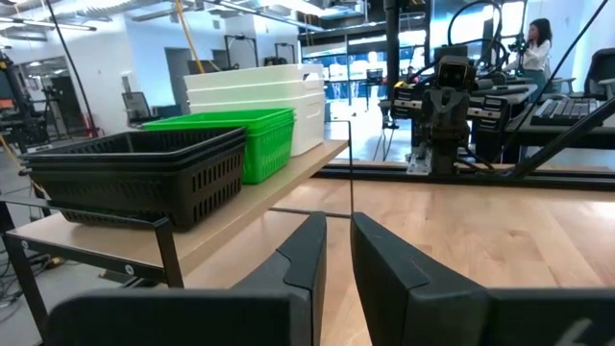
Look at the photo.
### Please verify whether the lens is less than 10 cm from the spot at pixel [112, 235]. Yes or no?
No

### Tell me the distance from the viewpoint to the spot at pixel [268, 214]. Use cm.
63.9 cm

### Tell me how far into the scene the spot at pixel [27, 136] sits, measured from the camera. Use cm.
224.2 cm

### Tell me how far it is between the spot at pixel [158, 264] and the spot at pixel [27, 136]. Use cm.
285.0 cm

